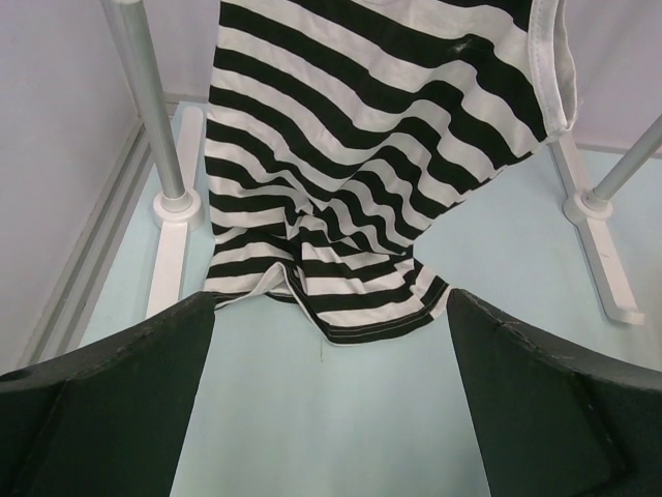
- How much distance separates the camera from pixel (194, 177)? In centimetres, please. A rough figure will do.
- Approximately 52 centimeters.
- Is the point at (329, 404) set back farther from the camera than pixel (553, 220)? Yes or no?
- No.
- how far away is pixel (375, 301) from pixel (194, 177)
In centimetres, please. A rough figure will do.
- Approximately 28 centimeters.
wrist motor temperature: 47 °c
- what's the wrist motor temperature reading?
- 47 °c
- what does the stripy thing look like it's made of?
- fabric
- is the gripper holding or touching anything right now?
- doesn't look like it, the fingers are open
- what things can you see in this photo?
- striped cloth, poles with flat feet, dark gripper fingers, pale surface
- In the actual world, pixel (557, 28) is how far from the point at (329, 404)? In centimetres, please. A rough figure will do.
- Approximately 35 centimeters.
